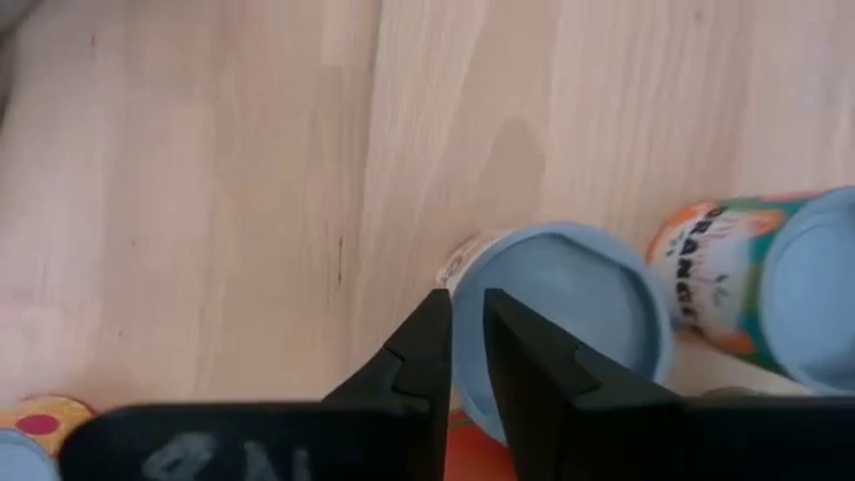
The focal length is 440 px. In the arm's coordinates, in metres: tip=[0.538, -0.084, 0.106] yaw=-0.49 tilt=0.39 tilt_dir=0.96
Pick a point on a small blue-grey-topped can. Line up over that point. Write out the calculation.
Small blue-grey-topped can: at (559, 265)
Spot straight below the gripper: (436, 283)
Error right in the image ≈ 0.029 m
Error up in the image ≈ 0.012 m
Image right, in the arm's axes = (cos(yaw), sin(yaw)) = (cos(-0.49), sin(-0.49)) = (0.882, -0.471)
Image up, in the arm's axes = (-sin(yaw), cos(yaw)) = (0.471, 0.882)
Move = error right · image right + error up · image up = 0.029 · (0.882, -0.471) + 0.012 · (0.471, 0.882) = (0.031, -0.003) m
Goal = tip + move = (0.538, -0.084) + (0.031, -0.003) = (0.569, -0.087) m
Distance to move = √(0.031² + (-0.003)²) = 0.031 m
Lined up to begin with (within 0.02 m)? 0.031 ≥ 0.02, so no
